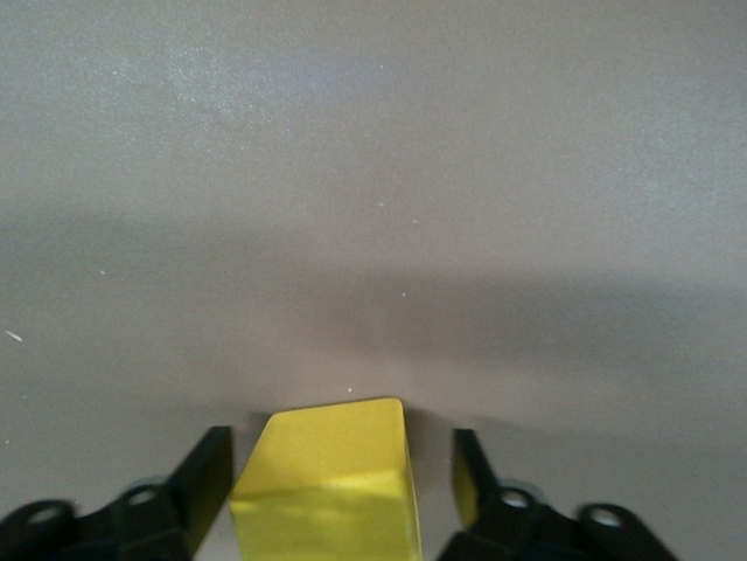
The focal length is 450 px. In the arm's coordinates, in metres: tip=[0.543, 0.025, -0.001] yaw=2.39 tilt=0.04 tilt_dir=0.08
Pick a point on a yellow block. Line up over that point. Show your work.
Yellow block: at (322, 491)
Where the gripper would land: (346, 446)
Error right in the picture ≈ -0.002 m
Error up in the picture ≈ 0.010 m, after correcting for the viewing angle (in raw pixels, the point is below the landing spot)
Picture right, in the arm's axes = (cos(yaw), sin(yaw)) = (cos(2.39), sin(2.39)) = (-0.731, 0.683)
Picture up, in the arm's axes = (-sin(yaw), cos(yaw)) = (-0.683, -0.731)
Move = error right × picture right + error up × picture up = -0.002 × (-0.731, 0.683) + 0.010 × (-0.683, -0.731) = (-0.005, -0.009) m
New position = tip + move = (0.543, 0.025) + (-0.005, -0.009) = (0.538, 0.016) m
Distance to move = √((-0.005)² + (-0.009)²) = 0.010 m
Lined up to begin with (within 0.02 m)? 0.010 < 0.02, so yes
